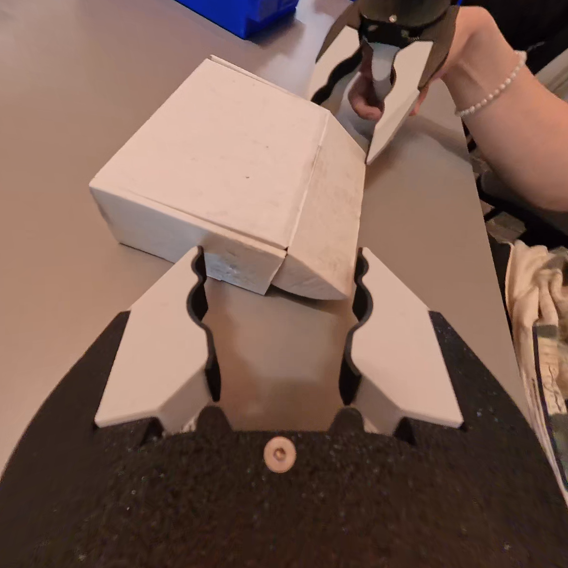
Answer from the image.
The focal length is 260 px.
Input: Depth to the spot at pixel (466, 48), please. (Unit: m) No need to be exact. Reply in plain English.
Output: The z-distance from the camera to the spot at pixel (466, 48) is 0.25 m.
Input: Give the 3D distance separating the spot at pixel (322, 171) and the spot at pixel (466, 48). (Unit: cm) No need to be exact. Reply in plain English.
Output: Between the spot at pixel (322, 171) and the spot at pixel (466, 48), the distance is 23 cm.
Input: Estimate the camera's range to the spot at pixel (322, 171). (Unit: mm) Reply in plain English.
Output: From the viewpoint of this photo, the spot at pixel (322, 171) is 178 mm away.
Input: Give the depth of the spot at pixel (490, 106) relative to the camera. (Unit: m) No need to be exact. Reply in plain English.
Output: The distance between the lens and the spot at pixel (490, 106) is 0.28 m.
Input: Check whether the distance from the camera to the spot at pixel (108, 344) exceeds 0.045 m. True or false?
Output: true
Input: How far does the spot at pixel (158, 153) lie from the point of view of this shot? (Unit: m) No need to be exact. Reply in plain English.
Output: The distance from the camera to the spot at pixel (158, 153) is 0.14 m.
